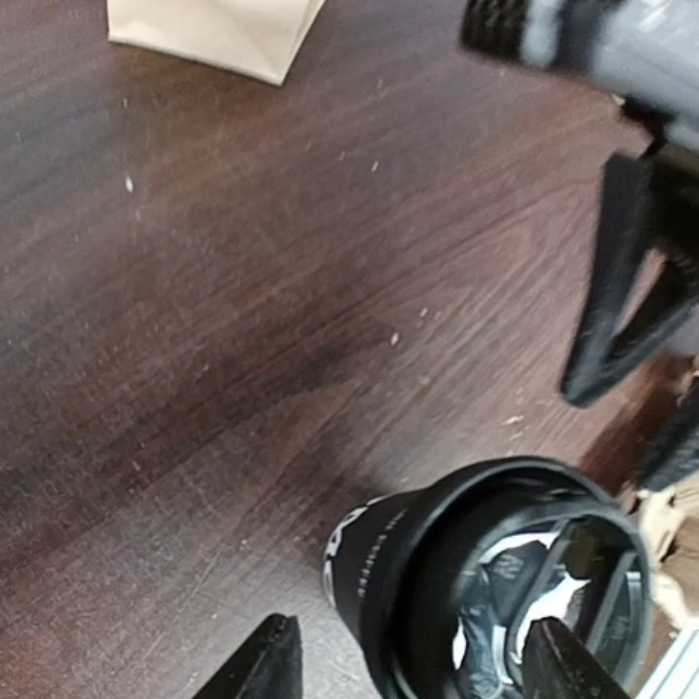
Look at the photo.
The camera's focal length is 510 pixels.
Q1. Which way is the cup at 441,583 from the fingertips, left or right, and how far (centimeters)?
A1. 0.6 to the right

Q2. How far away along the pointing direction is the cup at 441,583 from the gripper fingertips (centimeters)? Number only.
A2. 1.6

